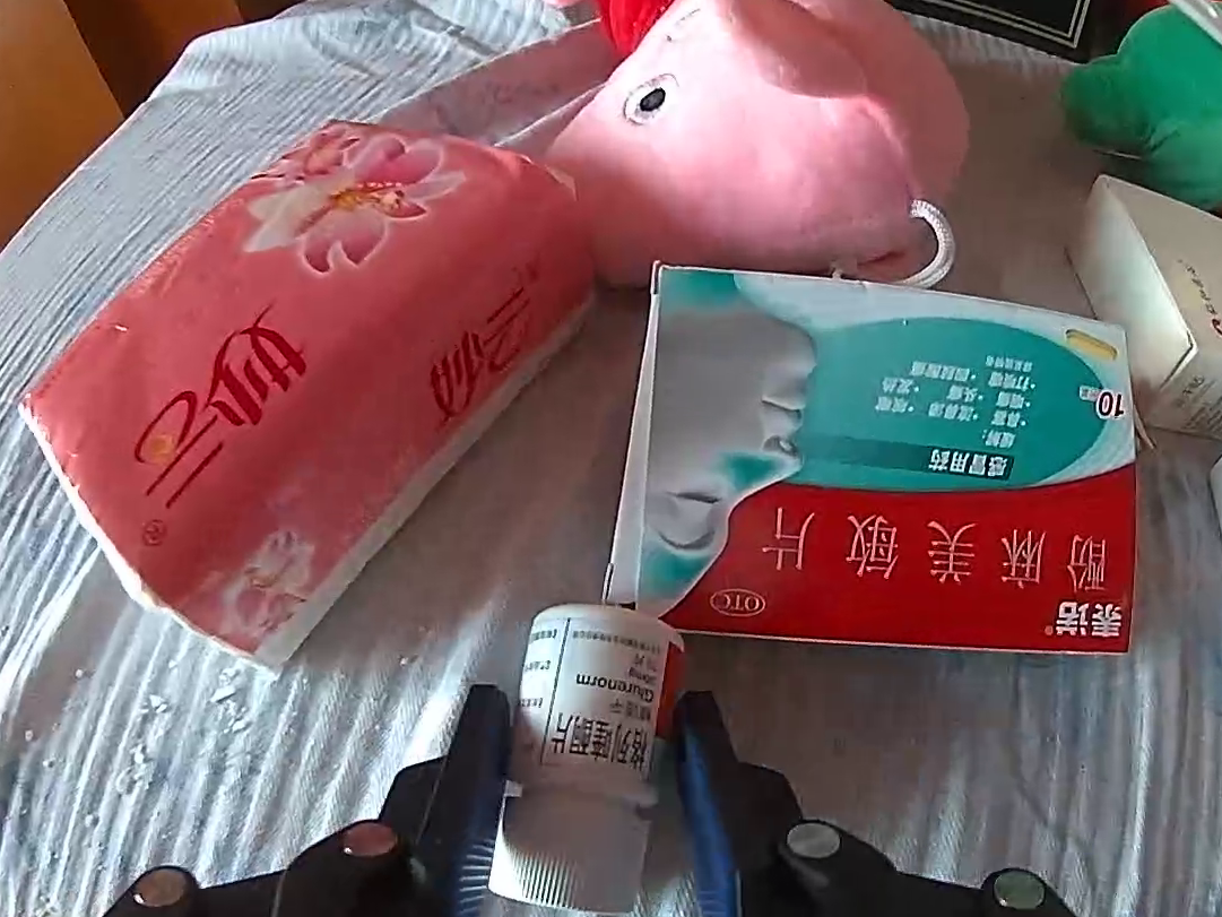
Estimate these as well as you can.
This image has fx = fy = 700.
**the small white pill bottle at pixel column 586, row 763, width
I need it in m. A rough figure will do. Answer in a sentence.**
The width across the small white pill bottle at pixel column 586, row 763 works out to 0.02 m.

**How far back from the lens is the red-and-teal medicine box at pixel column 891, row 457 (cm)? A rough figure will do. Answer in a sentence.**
The camera sees the red-and-teal medicine box at pixel column 891, row 457 at a depth of 12 cm.

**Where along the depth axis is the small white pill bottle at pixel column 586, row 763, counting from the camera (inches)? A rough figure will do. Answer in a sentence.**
The distance between the lens and the small white pill bottle at pixel column 586, row 763 is 4 in.

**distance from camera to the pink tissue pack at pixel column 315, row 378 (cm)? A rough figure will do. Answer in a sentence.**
The depth of the pink tissue pack at pixel column 315, row 378 is 11 cm.

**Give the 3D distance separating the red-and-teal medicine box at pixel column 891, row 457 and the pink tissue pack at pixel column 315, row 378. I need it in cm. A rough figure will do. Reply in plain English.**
Straight-line distance, the red-and-teal medicine box at pixel column 891, row 457 to the pink tissue pack at pixel column 315, row 378: 10 cm.

